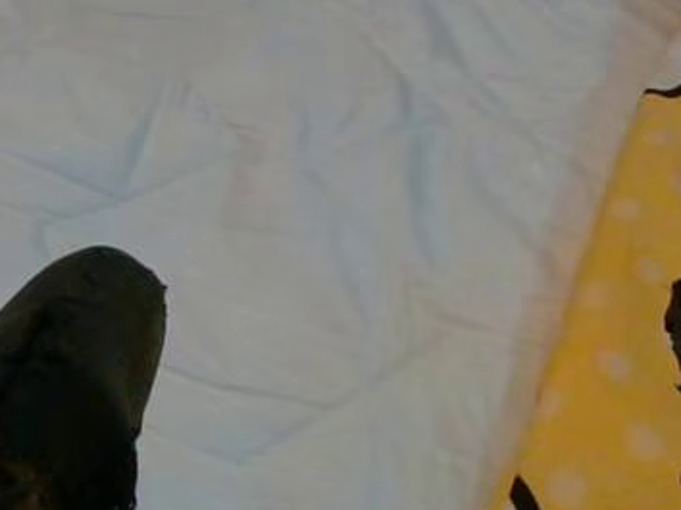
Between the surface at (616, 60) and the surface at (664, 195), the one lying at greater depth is the surface at (616, 60).
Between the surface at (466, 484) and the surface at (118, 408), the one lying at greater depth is the surface at (466, 484).
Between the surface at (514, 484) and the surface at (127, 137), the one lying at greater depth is the surface at (127, 137).
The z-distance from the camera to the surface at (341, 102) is 37 centimetres.
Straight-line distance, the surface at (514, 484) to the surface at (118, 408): 18 centimetres.
